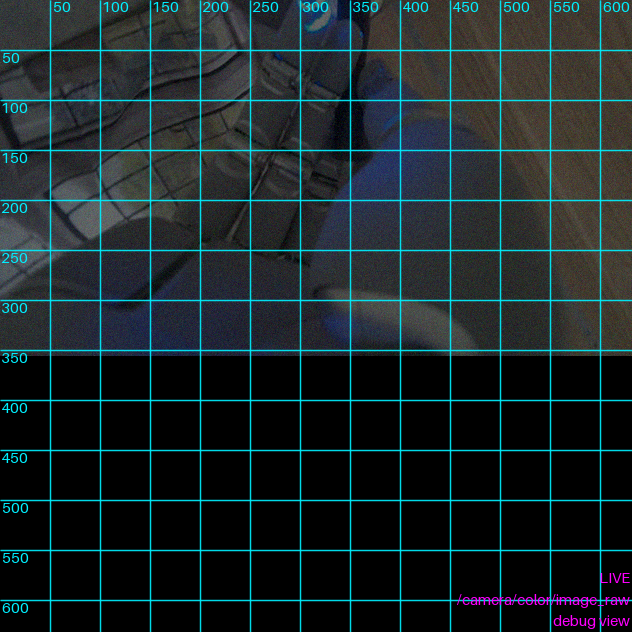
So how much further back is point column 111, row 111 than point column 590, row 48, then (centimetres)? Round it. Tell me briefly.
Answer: Something like 27 cm.
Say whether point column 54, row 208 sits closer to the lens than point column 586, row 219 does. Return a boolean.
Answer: false
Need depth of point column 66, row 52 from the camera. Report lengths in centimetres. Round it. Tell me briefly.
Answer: Around 54 cm.
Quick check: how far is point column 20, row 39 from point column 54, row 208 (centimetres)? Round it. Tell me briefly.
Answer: About 27 cm.
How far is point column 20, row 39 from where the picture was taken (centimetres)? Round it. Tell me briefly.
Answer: I'd estimate 51 cm.
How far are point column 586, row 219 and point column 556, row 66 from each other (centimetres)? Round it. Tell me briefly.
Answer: I get 19 cm.
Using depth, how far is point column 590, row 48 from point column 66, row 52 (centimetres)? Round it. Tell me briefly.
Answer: Roughly 75 cm.
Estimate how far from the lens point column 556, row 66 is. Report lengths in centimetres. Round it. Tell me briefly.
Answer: Looks like 30 cm.
